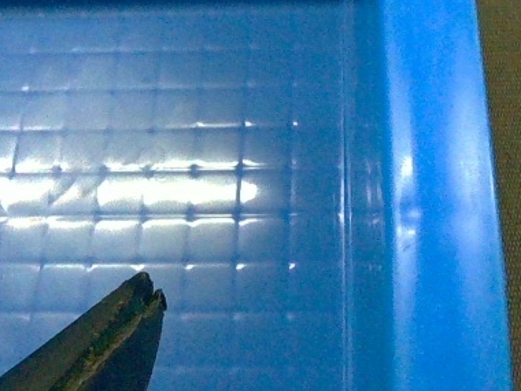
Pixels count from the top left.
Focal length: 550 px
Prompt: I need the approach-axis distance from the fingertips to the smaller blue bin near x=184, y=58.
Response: about 182 mm

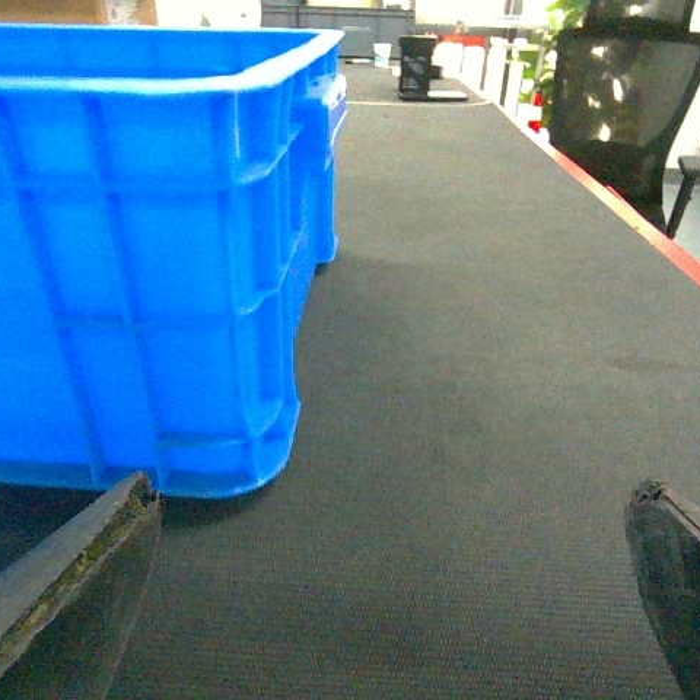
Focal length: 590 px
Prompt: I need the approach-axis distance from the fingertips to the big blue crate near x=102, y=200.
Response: about 107 mm

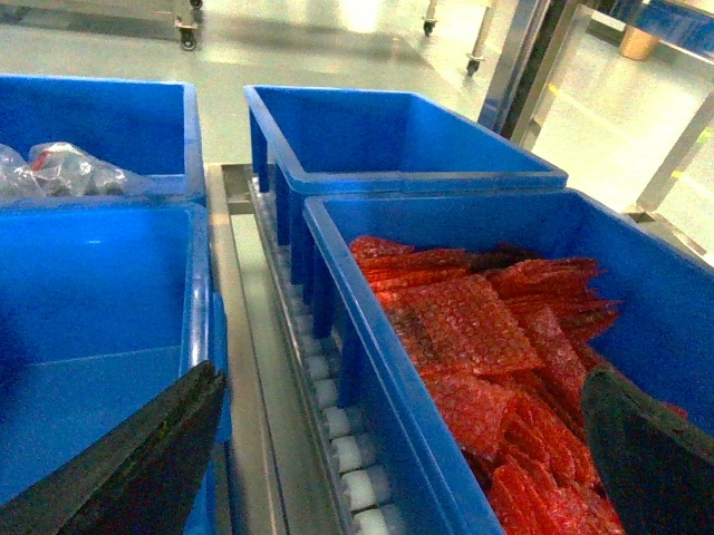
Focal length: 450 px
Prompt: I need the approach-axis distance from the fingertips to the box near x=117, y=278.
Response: about 265 mm

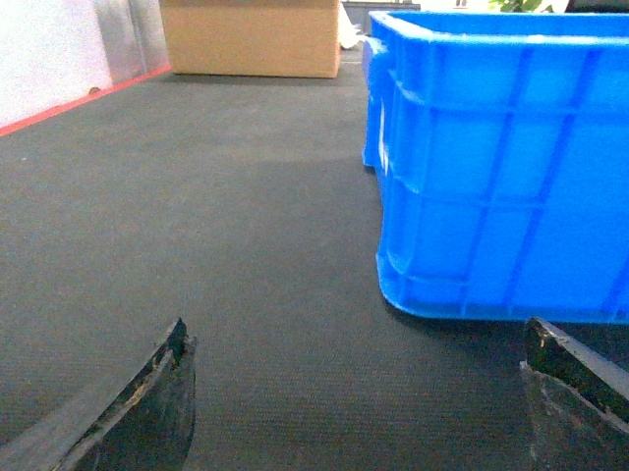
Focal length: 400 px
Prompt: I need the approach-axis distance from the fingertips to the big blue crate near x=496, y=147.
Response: about 123 mm

